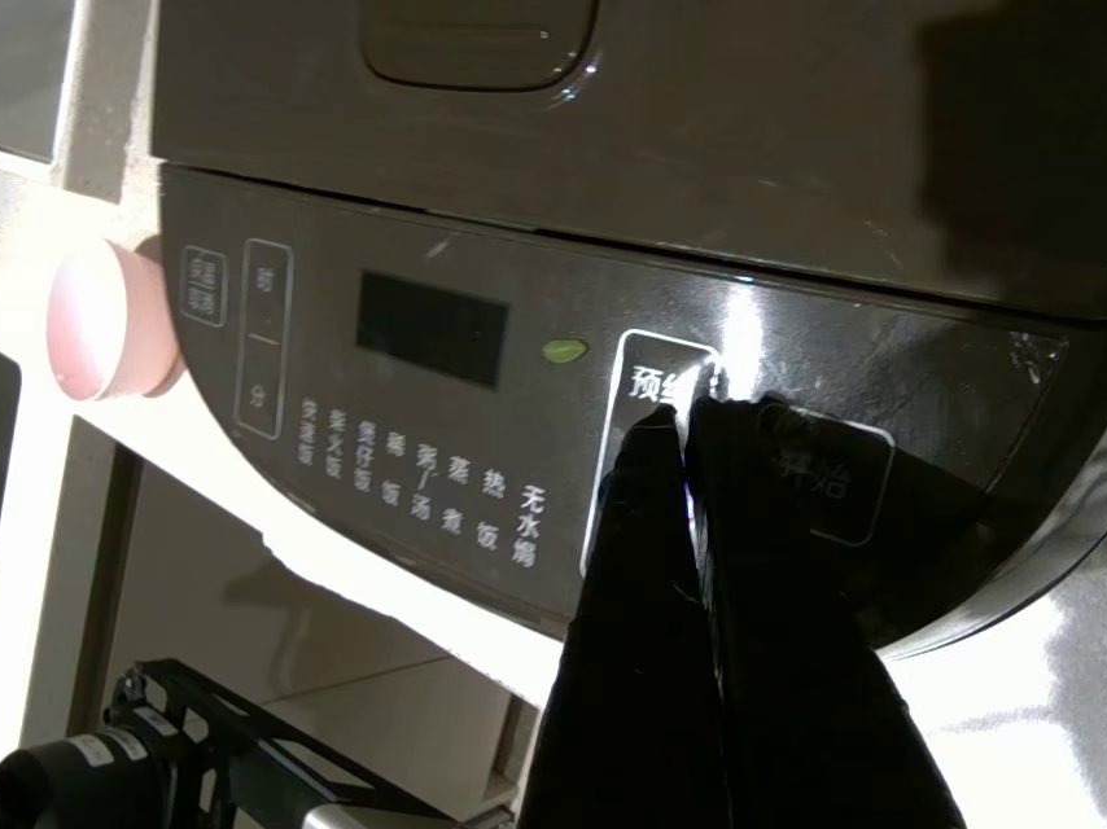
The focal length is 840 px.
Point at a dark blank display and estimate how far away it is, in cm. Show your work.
Location: (431, 325)
Edge pixels: (420, 365), (439, 289)
Apparent size = √((439 − 420)² + (365 − 289)²) = 78 px
Actual size ≈ 1.6 cm
Depth = focal length × actual size ÷ apparent size = 840 × 1.6 ÷ 78 = 17.2 cm
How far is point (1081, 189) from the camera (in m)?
0.101
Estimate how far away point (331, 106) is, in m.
0.174
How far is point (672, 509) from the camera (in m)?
0.109
